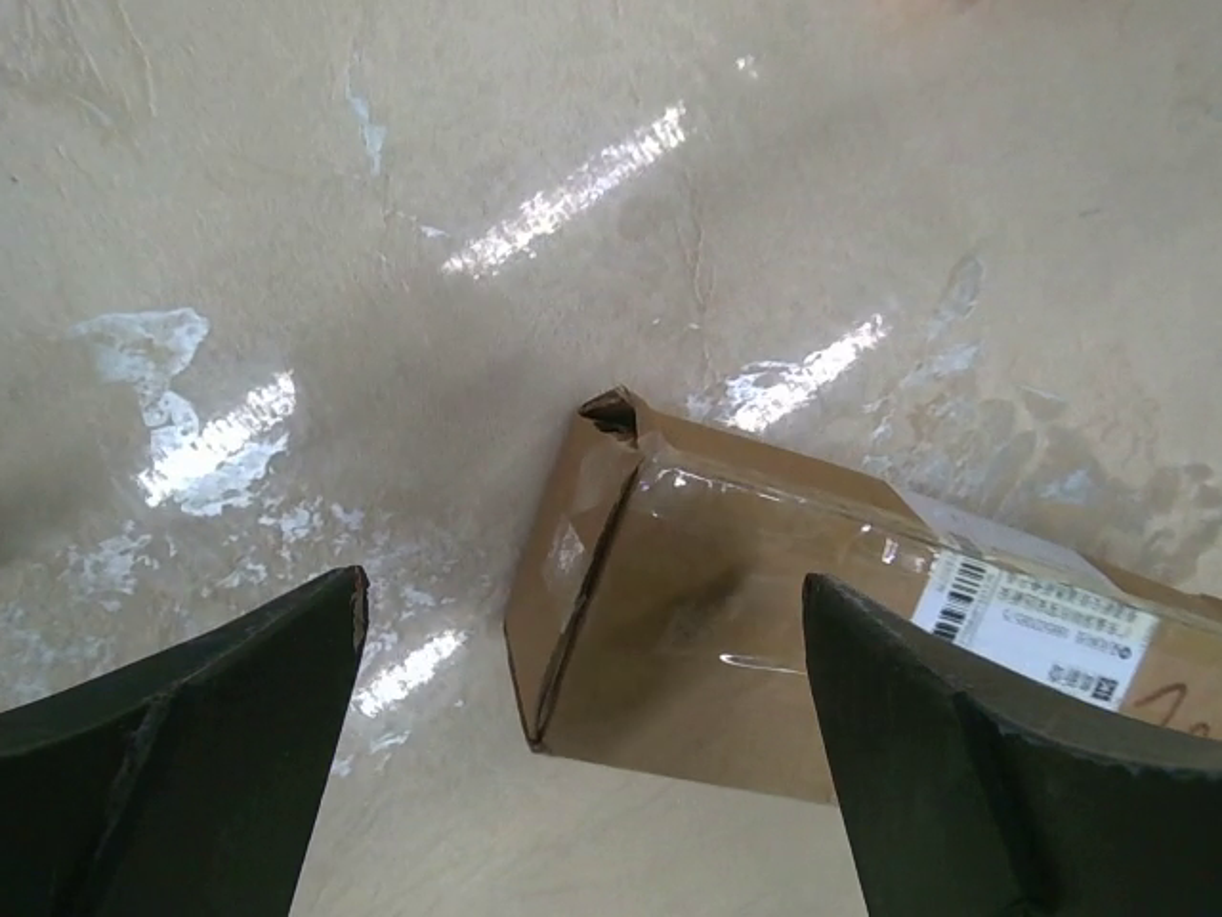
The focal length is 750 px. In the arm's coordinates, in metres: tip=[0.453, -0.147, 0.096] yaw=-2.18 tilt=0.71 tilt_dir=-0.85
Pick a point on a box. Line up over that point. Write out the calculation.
Box: at (680, 530)
Spot straight below the gripper: (568, 560)
Offset right in the picture ~ 0.023 m
Offset up in the picture ~ 0.009 m
Picture right, in the arm's axes = (cos(yaw), sin(yaw)) = (cos(-2.18), sin(-2.18)) = (-0.572, -0.820)
Picture up, in the arm's axes = (-sin(yaw), cos(yaw)) = (0.820, -0.572)
Move = offset right * picture right + offset up * picture up = 0.023 * (-0.572, -0.820) + 0.009 * (0.820, -0.572) = (-0.006, -0.024) m
Target = tip + move = (0.453, -0.147) + (-0.006, -0.024) = (0.447, -0.171) m
Length of the move = sqrt((-0.006)**2 + (-0.024)**2) = 0.025 m
Lined up to begin with (within 0.02 m)? 0.025 >= 0.02, so no
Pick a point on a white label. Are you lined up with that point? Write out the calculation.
White label: at (974, 539)
Spot straight below the gripper: (568, 560)
Offset right in the picture ~ 0.110 m
Offset up in the picture ~ -0.002 m
Picture right, in the arm's axes = (cos(yaw), sin(yaw)) = (cos(-2.18), sin(-2.18)) = (-0.572, -0.820)
Picture up, in the arm's axes = (-sin(yaw), cos(yaw)) = (0.820, -0.572)
Move = offset right * picture right + offset up * picture up = 0.110 * (-0.572, -0.820) + (-0.002) * (0.820, -0.572) = (-0.065, -0.089) m
Target = tip + move = (0.453, -0.147) + (-0.065, -0.089) = (0.388, -0.236) m
Length of the move = sqrt((-0.065)**2 + (-0.089)**2) = 0.110 m
Lined up (within 0.02 m)? 0.110 >= 0.02, so no
